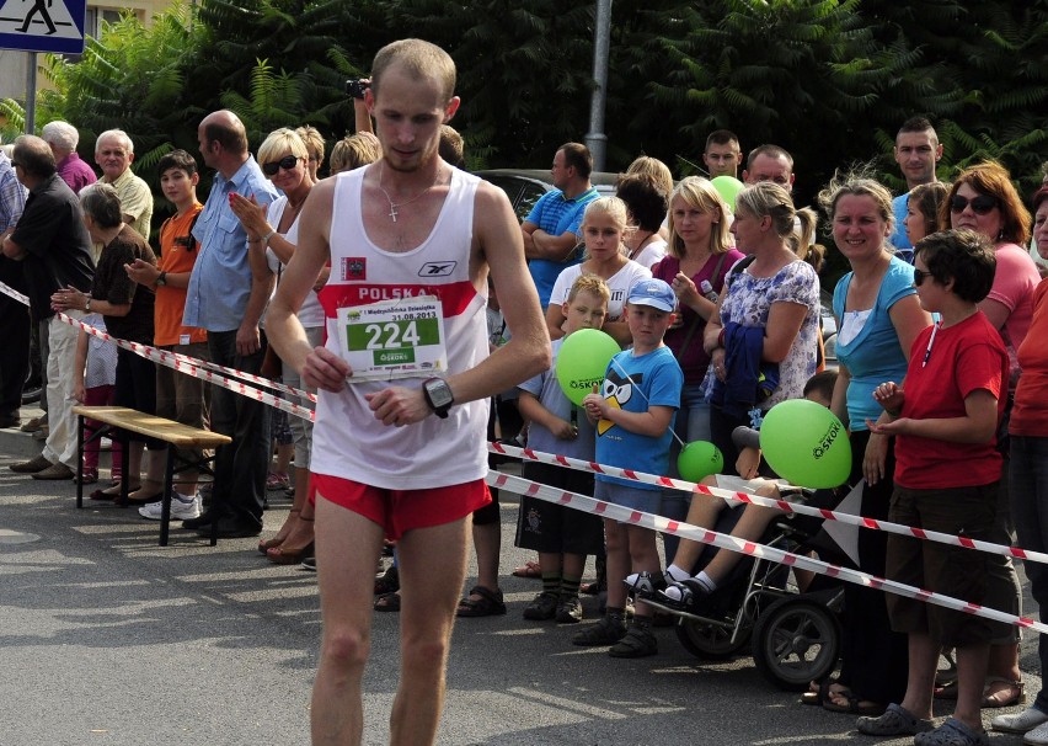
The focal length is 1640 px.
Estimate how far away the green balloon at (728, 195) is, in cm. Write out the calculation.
Edges: (712, 178), (734, 210)
True size ≈ 22.9 cm
Apparent size = √((734 - 712)² + (210 - 178)²) = 39 px
Distance = focal length × true size / apparent size = 1640 × 22.9 / 39 = 963.0 cm
